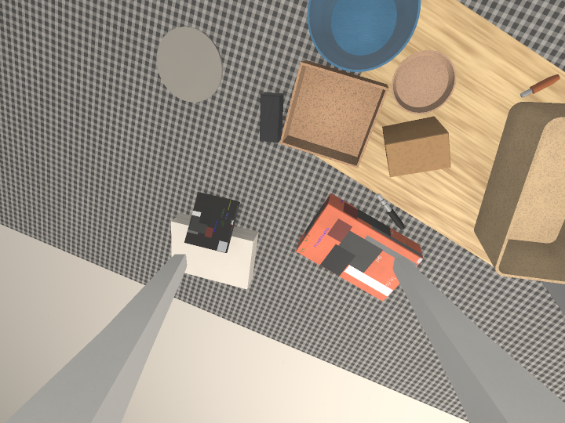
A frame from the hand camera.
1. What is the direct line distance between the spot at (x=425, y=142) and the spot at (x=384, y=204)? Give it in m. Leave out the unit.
0.134
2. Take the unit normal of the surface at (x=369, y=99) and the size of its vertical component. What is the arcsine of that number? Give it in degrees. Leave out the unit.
90
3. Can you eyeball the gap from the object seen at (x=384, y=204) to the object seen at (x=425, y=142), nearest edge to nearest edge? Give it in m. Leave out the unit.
0.054
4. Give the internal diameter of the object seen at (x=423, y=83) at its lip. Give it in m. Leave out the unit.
0.065
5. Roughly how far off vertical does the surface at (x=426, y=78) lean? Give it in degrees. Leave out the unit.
90
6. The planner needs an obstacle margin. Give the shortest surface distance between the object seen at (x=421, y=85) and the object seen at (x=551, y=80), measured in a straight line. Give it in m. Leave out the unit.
0.073
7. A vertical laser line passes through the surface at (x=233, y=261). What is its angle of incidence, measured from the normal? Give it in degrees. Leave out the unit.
0
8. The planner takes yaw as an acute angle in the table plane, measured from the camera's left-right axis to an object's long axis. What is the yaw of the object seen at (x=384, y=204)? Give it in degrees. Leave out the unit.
50
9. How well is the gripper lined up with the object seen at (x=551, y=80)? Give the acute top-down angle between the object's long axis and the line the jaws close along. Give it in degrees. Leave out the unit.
36
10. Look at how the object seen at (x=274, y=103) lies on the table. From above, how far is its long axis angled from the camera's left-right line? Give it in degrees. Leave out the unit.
87
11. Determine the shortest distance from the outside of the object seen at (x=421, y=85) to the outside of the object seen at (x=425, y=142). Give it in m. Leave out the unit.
0.009
